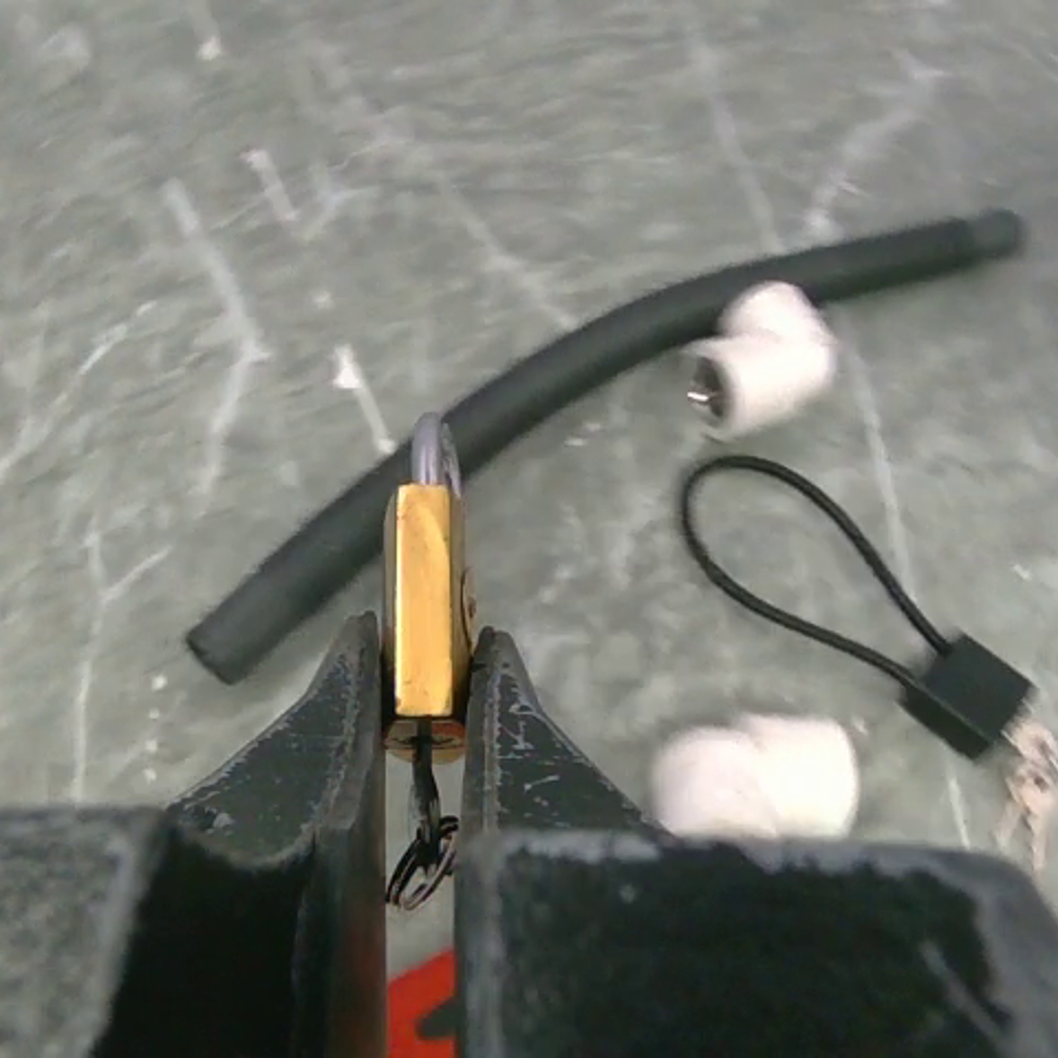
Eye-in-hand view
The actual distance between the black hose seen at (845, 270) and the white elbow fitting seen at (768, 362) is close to 8.3 cm.
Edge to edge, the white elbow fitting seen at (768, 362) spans 6.0 cm.
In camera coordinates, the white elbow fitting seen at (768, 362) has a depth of 35.2 cm.
